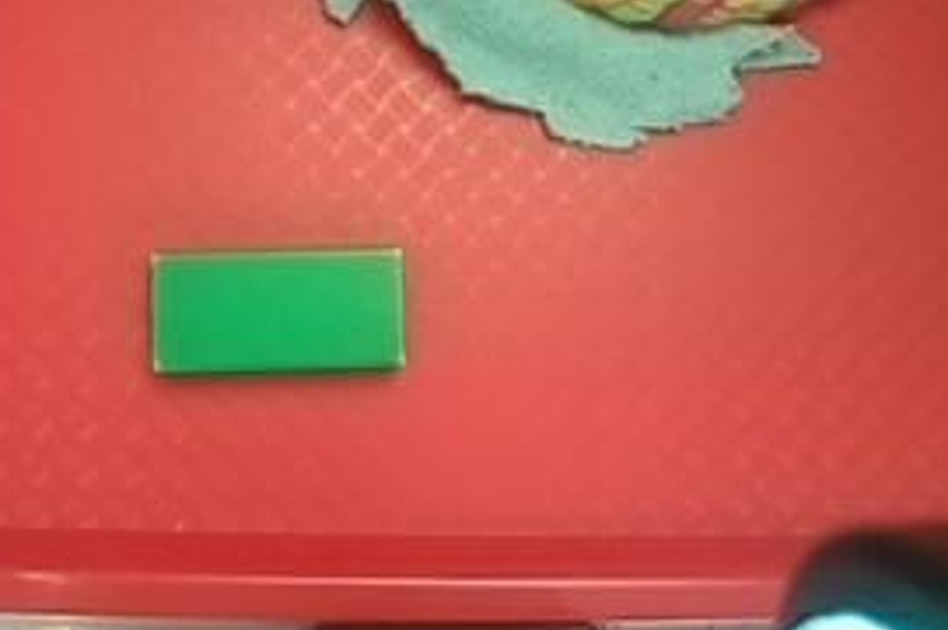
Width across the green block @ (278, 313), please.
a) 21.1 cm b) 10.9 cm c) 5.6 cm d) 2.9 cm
d)
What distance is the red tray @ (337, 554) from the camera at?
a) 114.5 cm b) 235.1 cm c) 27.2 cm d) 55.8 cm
c)
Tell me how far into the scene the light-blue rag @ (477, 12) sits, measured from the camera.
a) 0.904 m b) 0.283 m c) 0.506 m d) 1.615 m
b)
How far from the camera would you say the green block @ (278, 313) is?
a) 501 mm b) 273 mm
b)
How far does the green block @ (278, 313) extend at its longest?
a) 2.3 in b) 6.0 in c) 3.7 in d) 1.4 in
a)
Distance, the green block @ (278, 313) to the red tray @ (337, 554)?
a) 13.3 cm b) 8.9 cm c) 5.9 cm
c)
